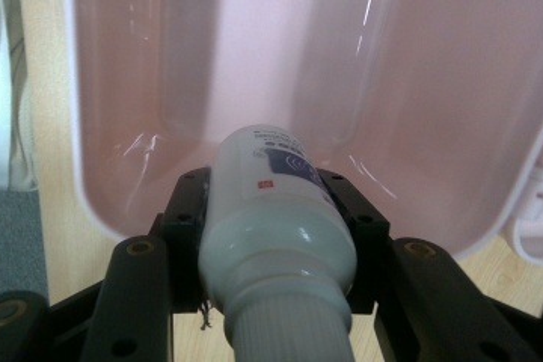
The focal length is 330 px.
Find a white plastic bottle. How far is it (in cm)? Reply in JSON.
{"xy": [278, 255], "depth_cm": 6.3}
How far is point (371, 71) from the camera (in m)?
0.220
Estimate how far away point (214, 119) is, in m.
0.231
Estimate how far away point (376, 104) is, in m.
0.229
